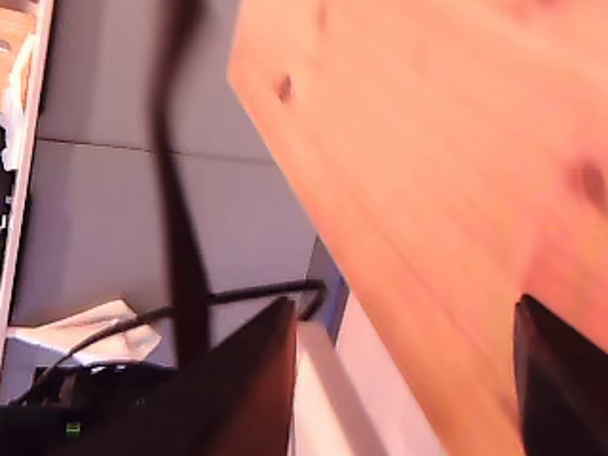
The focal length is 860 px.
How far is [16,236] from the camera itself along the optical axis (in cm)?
225.7

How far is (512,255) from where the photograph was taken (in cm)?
35.0

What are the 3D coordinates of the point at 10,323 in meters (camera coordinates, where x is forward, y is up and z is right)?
(2.362, -0.242, -0.754)

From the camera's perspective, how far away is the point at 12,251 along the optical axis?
7.444ft

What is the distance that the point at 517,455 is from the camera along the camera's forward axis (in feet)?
1.096

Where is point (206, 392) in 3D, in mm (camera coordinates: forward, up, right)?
(102, -19, -11)

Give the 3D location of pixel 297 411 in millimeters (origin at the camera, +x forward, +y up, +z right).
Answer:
(544, -112, -3)

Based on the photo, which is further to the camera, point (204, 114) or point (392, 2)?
point (204, 114)

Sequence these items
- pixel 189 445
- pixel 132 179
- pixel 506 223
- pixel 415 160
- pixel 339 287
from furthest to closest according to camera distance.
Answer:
1. pixel 132 179
2. pixel 339 287
3. pixel 415 160
4. pixel 506 223
5. pixel 189 445

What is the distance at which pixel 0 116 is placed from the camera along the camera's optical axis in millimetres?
2507

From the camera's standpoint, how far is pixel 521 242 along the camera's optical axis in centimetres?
34.2

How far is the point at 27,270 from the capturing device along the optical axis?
230.8cm

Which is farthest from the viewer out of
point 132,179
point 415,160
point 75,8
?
point 132,179

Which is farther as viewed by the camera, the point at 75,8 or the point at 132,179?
the point at 132,179

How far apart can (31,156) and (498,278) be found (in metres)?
1.987

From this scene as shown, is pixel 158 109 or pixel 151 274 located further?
pixel 151 274

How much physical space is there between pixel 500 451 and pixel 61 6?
1.928 meters

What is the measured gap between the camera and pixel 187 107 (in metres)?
2.209

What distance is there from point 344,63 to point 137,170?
175.0cm

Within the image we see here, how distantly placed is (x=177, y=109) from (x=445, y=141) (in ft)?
6.079

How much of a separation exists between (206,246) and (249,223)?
131mm

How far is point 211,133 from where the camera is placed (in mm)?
2251

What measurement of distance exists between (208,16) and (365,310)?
68.91 inches
